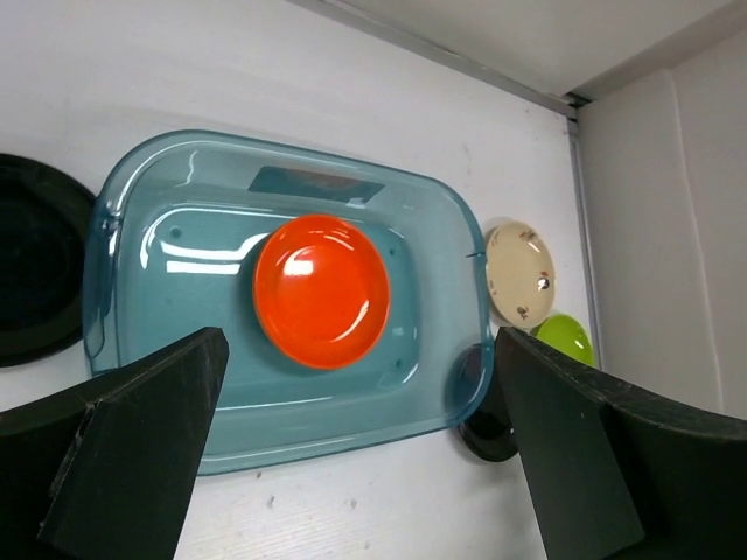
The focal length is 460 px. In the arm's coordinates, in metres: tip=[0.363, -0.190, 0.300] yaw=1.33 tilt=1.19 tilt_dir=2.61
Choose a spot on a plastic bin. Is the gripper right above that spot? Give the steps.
Plastic bin: pixel (461, 293)
Spot straight below the gripper: (175, 365)
Offset right in the picture ≈ 0.280 m
Offset up in the picture ≈ 0.080 m
Picture right, in the arm's axes = (cos(yaw), sin(yaw)) = (cos(1.33), sin(1.33)) = (0.238, 0.971)
Picture up, in the arm's axes = (-sin(yaw), cos(yaw)) = (-0.971, 0.238)
Move = offset right * picture right + offset up * picture up = 0.280 * (0.238, 0.971) + 0.080 * (-0.971, 0.238) = (-0.011, 0.291) m
New position = tip + move = (0.363, -0.190) + (-0.011, 0.291) = (0.352, 0.101) m
Distance to move = sqrt((-0.011)^2 + 0.291^2) = 0.291 m
Lined up (within 0.02 m)? 0.291 >= 0.02, so no
